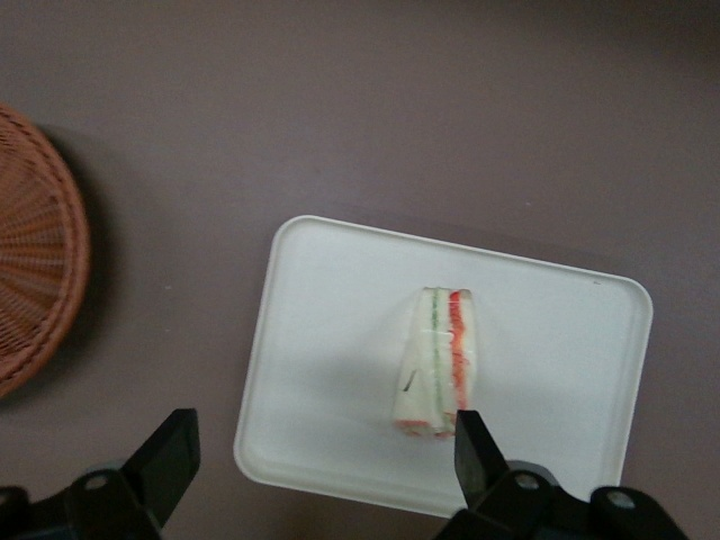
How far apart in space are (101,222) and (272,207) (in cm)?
17.0

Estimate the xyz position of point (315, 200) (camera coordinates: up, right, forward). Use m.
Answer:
(0.075, -0.047, 0.435)

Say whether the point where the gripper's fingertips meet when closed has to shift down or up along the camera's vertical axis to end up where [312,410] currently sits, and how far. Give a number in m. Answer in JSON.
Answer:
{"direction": "down", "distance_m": 0.080}

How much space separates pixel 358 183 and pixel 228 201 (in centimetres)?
13.0

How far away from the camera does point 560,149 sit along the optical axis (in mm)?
437

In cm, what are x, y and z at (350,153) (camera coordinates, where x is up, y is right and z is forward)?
(12.2, -1.3, 43.6)

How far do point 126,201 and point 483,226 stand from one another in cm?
35.6

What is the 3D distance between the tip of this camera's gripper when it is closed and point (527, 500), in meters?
0.083

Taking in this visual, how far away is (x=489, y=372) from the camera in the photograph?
0.431 m

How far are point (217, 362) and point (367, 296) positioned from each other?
16.2 centimetres

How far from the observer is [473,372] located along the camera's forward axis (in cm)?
40.1

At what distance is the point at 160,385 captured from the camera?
0.429 metres

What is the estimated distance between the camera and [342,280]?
0.432 meters

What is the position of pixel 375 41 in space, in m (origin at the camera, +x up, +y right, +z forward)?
(0.237, 0.012, 0.438)

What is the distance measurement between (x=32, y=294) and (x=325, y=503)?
349mm

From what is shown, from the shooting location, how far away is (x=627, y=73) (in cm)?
43.9

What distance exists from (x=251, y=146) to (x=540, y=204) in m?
0.295

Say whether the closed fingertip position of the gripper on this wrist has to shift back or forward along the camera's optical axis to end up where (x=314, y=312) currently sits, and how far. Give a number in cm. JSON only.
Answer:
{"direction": "forward", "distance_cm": 26.7}

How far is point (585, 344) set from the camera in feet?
1.415

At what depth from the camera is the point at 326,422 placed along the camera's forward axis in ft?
1.408

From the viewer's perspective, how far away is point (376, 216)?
0.435 meters

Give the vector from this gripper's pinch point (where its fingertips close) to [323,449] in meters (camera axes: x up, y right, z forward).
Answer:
(-0.118, -0.027, 0.265)
